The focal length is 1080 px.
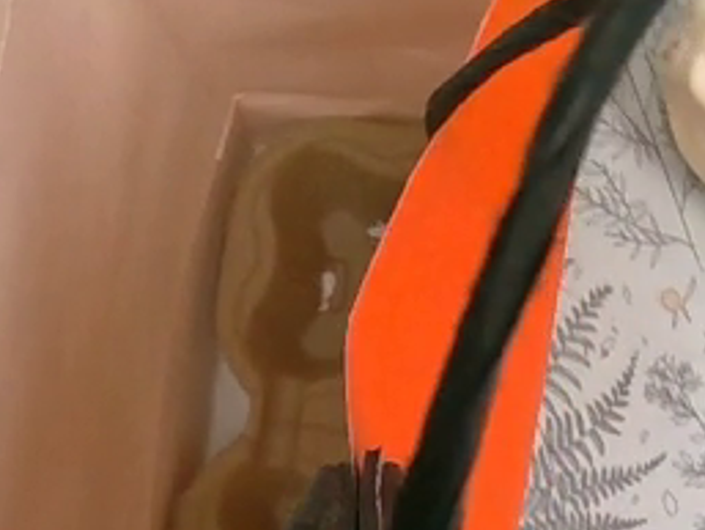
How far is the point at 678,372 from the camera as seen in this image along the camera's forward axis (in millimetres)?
439

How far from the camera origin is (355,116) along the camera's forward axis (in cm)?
39.2

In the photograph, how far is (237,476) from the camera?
366mm

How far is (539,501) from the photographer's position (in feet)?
1.394

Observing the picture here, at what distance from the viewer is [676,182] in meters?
0.448

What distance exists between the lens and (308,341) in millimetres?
376

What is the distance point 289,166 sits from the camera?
38.7cm

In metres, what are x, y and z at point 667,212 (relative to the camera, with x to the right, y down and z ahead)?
(0.130, -0.021, 0.446)

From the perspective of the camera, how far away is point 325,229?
1.261ft

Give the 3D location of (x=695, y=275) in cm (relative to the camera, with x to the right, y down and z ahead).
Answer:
(14.2, 0.5, 44.5)

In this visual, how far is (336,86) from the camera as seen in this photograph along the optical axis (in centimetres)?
36.6
